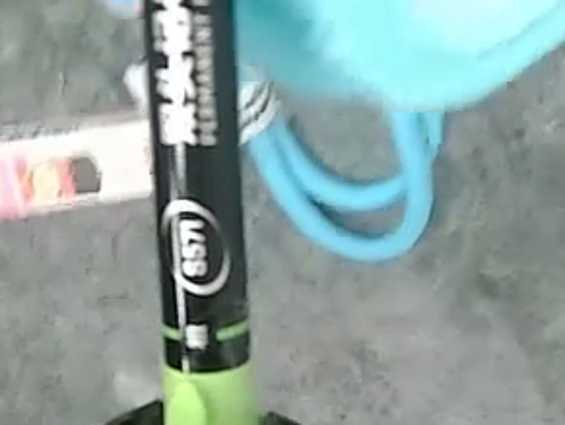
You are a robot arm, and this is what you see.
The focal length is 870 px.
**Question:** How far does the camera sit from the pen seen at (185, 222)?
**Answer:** 0.112m

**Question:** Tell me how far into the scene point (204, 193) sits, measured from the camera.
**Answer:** 0.111m

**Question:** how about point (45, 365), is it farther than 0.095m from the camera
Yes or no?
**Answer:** yes

